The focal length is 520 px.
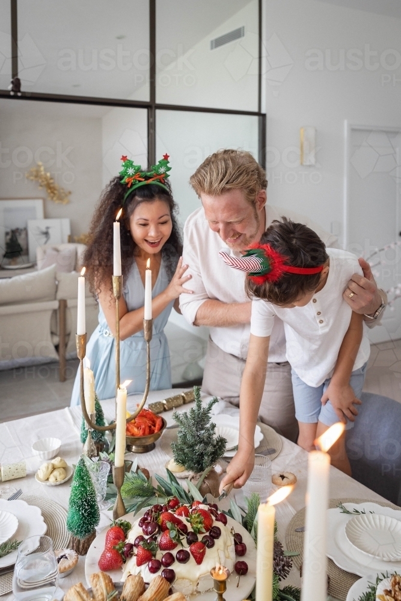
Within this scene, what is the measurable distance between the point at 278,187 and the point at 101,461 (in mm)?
3017

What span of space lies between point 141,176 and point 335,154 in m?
2.54

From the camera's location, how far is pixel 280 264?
118 cm

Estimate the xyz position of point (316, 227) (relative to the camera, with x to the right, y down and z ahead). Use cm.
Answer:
(41, -26, 182)

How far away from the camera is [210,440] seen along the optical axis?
118 cm

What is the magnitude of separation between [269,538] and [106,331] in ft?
5.73

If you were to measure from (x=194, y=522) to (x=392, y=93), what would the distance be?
4.06 metres

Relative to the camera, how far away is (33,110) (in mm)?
2717

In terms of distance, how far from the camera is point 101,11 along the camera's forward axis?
2.91 meters

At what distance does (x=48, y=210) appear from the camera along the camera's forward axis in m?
2.82

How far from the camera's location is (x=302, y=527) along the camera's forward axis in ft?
3.36

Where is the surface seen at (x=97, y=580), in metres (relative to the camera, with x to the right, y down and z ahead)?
(-0.16, 0.42, 0.79)

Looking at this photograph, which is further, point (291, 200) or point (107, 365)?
point (291, 200)

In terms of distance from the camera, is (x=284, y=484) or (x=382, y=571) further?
(x=284, y=484)

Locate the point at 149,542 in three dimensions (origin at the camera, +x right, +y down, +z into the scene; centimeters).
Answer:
(-8, 38, 82)

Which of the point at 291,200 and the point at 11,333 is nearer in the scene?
the point at 11,333

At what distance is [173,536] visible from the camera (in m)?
0.82

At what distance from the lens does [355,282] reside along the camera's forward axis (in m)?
1.46

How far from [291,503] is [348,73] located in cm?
368

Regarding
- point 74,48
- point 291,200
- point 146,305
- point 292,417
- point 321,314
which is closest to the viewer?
point 146,305

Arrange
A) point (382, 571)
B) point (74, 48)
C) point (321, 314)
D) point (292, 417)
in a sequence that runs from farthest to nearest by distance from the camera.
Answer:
1. point (74, 48)
2. point (292, 417)
3. point (321, 314)
4. point (382, 571)

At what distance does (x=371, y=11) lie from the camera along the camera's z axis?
372 cm

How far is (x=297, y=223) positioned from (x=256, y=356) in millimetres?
370
